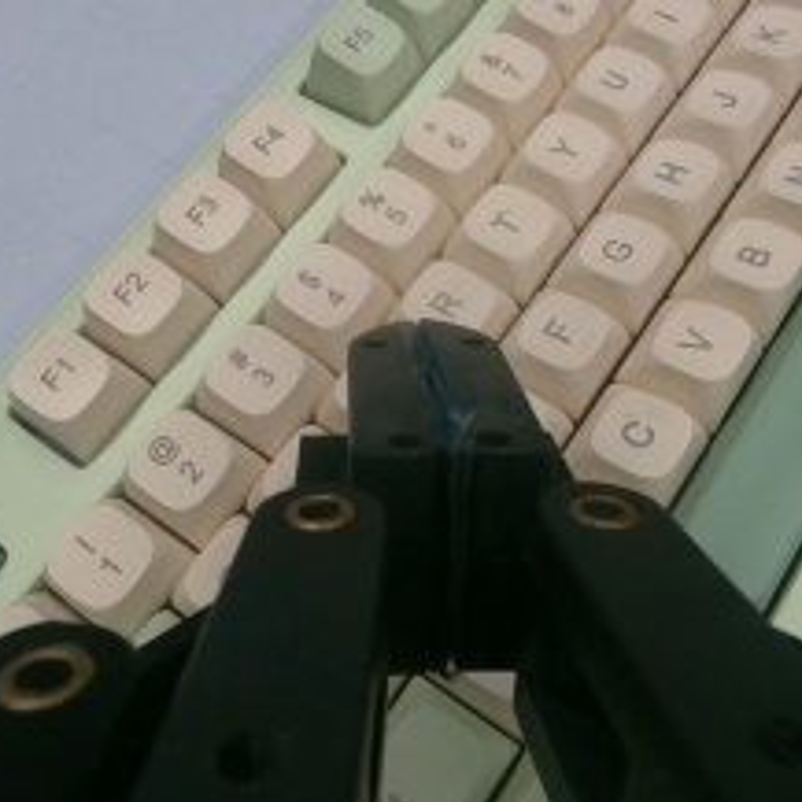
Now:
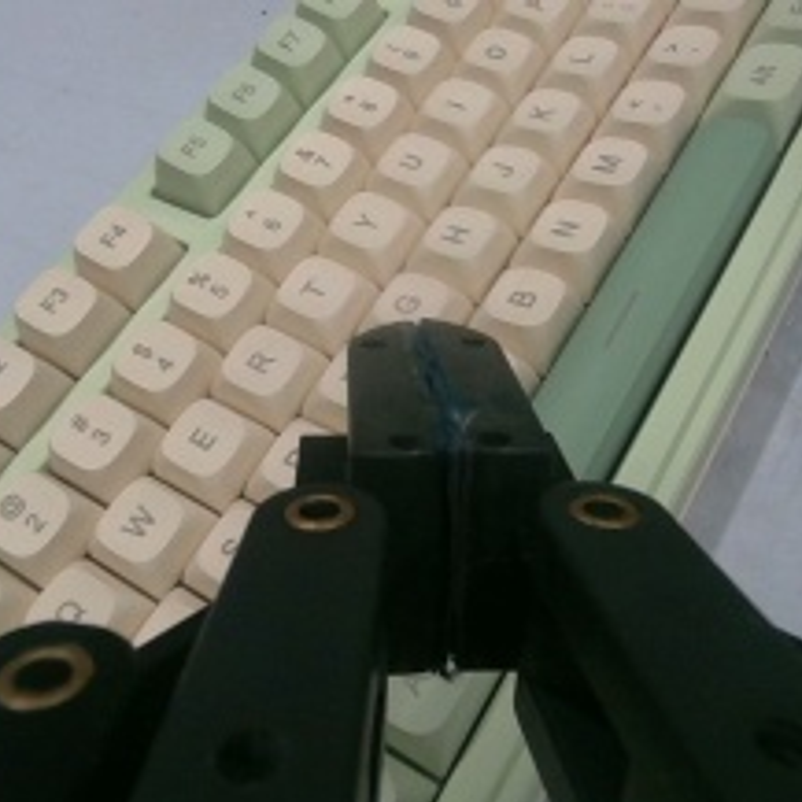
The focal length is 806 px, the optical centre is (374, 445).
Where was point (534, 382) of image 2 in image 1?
[757, 355]
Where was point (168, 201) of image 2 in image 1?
[317, 101]
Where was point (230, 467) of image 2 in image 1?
hidden
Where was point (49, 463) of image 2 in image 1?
[196, 401]
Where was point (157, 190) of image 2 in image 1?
[305, 87]
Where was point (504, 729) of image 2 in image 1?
hidden
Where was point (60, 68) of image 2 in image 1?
out of view
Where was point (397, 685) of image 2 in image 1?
hidden
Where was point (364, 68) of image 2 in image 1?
out of view
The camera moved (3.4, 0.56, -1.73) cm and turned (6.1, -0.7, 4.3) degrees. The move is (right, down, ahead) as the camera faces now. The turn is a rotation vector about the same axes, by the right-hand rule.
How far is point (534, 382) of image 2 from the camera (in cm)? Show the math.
In image 1: (757, 355)
Lens distortion: small
Without the rotation = (757, 355) rotated by (-6.1, 0.7, -4.3) degrees = (761, 412)
Disparity in x = 761 - 534 = 227 px
Pixels from centre = 761 - 374 = 387 px
Depth = (focal length × move right - pixels from centre × move ahead) / disparity = (806 × 3.4 - 387 × (-1.73)) / 227 = (2740.4 - (-669.51)) / 227 = 3409.91 / 227 = 15.0 cm
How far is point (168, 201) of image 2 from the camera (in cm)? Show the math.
In image 1: (317, 101)
Lens distortion: small
Without the rotation = (317, 101) rotated by (-6.1, 0.7, -4.3) degrees = (307, 203)
Disparity in x = 307 - 168 = 139 px
Pixels from centre = 307 - 374 = -67 px
Depth = (focal length × move right - pixels from centre × move ahead) / disparity = (806 × 3.4 - (-67) × (-1.73)) / 139 = (2740.4 - 115.91) / 139 = 2624.49 / 139 = 18.9 cm
